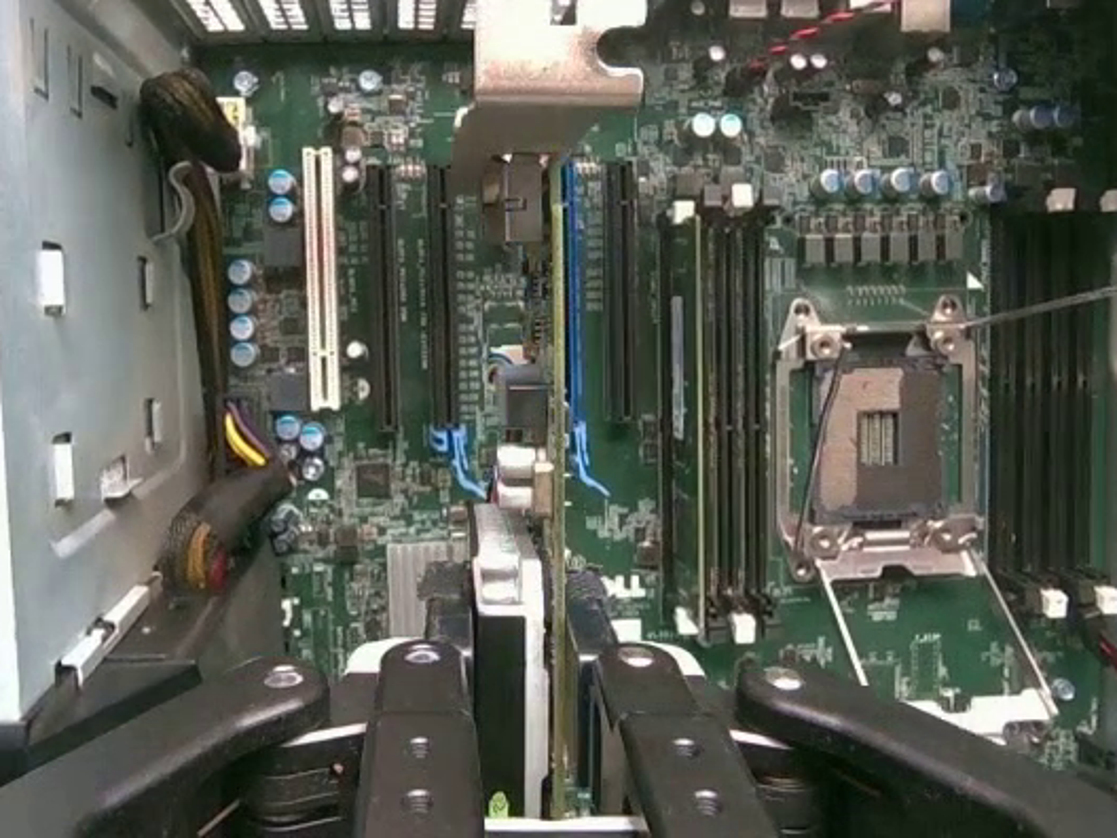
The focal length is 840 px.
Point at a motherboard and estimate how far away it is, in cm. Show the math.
Location: (794, 235)
Edge pixels: (231, 375), (1100, 370)
Span in pixels = sqrt((1100 - 231)^2 + (375 - 370)^2) = 869 px
Real span ≈ 31.6 cm
Depth = focal length * real span / span in pixels = 840 * 31.6 / 869 = 30.5 cm
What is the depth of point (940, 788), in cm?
8.1
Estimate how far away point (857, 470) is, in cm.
30.1
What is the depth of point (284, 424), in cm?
27.9
